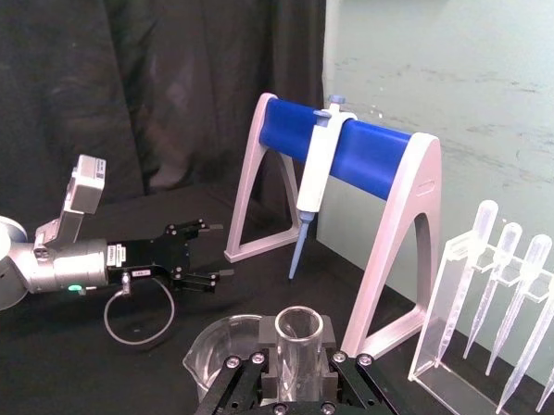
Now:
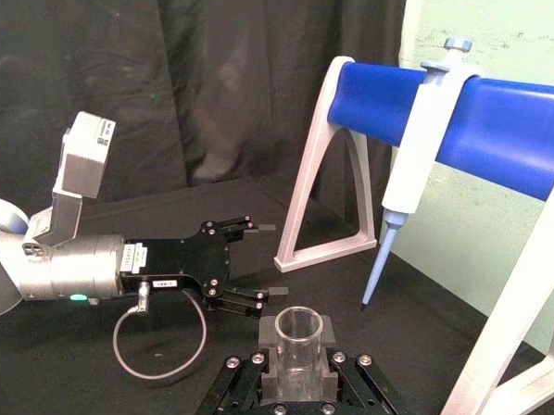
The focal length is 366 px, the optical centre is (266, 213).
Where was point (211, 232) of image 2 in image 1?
[174, 232]
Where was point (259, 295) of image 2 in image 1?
[213, 276]
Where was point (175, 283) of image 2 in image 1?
[149, 272]
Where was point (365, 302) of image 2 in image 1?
[290, 277]
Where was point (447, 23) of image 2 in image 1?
[356, 53]
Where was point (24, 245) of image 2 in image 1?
[35, 250]
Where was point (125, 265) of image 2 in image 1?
[110, 261]
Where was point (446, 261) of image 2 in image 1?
[369, 247]
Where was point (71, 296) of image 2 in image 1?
[69, 287]
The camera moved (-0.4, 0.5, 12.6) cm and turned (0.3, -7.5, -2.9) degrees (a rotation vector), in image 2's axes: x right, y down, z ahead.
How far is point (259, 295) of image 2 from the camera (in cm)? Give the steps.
In image 1: (213, 276)
Lens distortion: small
With the camera's turn undone = (213, 276) rotated by (-0.3, 7.5, 2.9) degrees = (258, 276)
Disparity in y = 276 − 295 = -19 px
Pixels from centre = 276 − 213 = 63 px
Depth = (focal length × move down − pixels from centre × move ahead) / disparity = (366 × 0.5 − 63 × 12.6) / (-19) = (183 − 793.8) / (-19) = -610.8 / (-19) = 32.1 cm
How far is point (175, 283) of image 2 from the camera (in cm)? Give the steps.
In image 1: (149, 272)
Lens distortion: small
With the camera's turn undone = (149, 272) rotated by (-0.3, 7.5, 2.9) degrees = (197, 267)
Disparity in x = 197 − 175 = 22 px
Pixels from centre = 197 − 266 = -69 px
Depth = (focal length × move right − pixels from centre × move ahead) / disparity = (366 × (-0.4) − (-69) × 12.6) / 22 = (-146.4 − (-869.4)) / 22 = 723 / 22 = 32.9 cm
